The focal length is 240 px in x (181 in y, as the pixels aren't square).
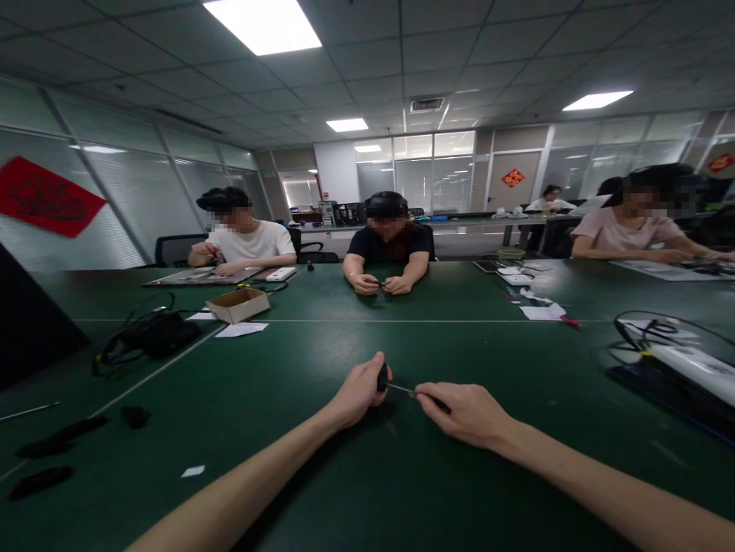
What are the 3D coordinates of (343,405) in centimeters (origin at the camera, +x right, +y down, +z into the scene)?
(-3.0, 21.9, 30.5)

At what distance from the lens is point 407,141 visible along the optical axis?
5016 millimetres

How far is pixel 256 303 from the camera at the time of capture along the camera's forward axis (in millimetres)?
699

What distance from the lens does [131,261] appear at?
12.603 feet

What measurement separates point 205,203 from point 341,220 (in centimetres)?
216.2

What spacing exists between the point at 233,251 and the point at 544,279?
5.240 feet

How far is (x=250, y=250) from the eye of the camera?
145.1 cm

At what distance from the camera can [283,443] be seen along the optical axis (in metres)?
0.28

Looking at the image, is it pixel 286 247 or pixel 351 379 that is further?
pixel 286 247

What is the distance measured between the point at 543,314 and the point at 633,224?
1.03m

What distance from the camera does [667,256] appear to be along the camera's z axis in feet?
2.88

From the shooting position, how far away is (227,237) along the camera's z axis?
145.7 cm

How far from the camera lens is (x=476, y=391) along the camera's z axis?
306mm

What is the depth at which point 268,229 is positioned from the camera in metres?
1.38

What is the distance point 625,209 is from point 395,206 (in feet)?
3.51

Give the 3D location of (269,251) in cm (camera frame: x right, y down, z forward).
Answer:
(-56.5, -19.1, 141.4)

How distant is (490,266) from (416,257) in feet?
1.05

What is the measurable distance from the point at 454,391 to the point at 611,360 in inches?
14.01

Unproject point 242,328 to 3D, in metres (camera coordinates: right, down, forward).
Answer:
(-0.326, 0.183, 0.646)
